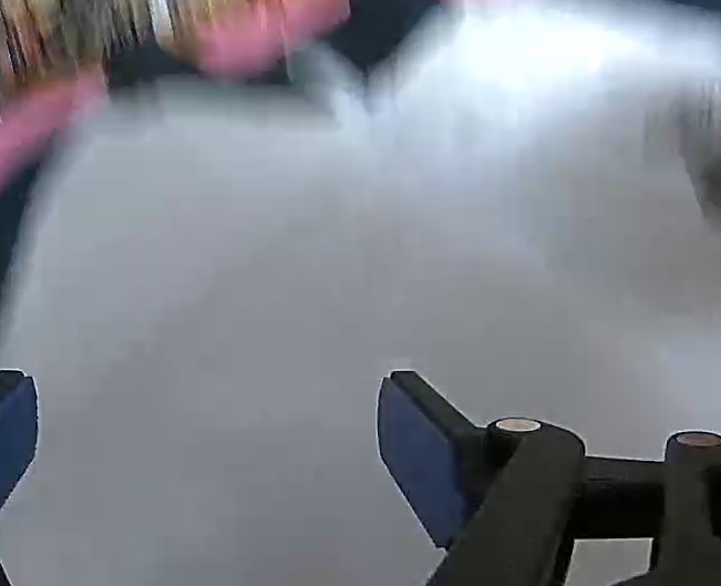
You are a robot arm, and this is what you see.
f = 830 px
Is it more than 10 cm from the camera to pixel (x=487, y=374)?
yes
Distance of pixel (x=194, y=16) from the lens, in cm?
52.3 cm
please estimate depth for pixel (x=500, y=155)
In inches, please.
12.6 in
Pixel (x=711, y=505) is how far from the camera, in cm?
9.2 cm
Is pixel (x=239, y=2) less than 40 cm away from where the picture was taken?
no
